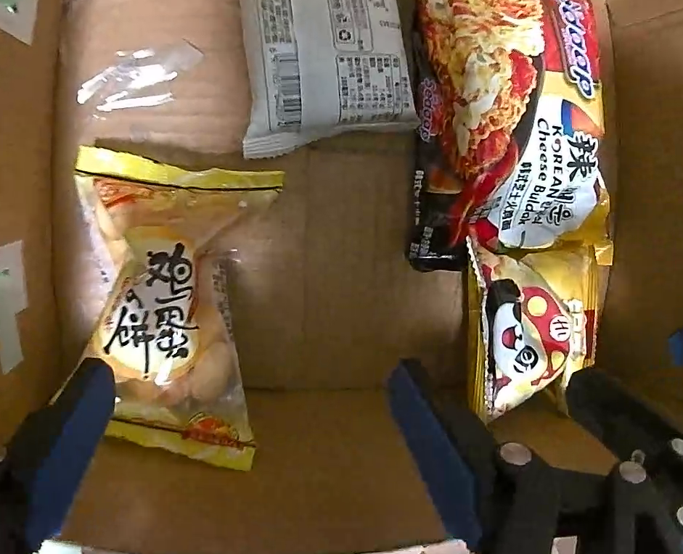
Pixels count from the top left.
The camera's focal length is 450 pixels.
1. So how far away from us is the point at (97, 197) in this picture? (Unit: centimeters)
Roughly 15.3 centimeters from the viewpoint.
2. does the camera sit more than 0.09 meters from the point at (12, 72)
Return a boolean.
True
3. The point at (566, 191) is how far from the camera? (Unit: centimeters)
I'd estimate 18.7 centimeters.
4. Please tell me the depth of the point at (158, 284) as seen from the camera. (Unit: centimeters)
About 13.4 centimeters from the camera.
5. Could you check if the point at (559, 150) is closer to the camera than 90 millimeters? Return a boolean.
False
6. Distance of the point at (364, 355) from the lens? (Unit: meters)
Approximately 0.217 meters.
